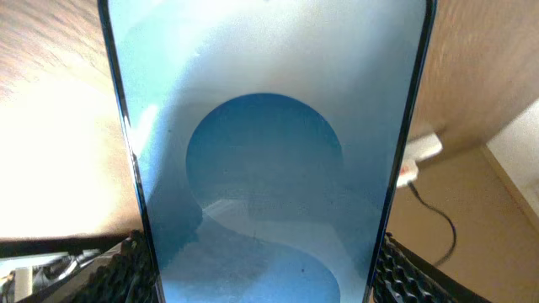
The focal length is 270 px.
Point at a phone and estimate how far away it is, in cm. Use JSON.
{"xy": [266, 84], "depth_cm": 6.7}
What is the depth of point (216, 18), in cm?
6.1
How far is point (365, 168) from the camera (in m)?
0.076
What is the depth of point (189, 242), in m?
0.085
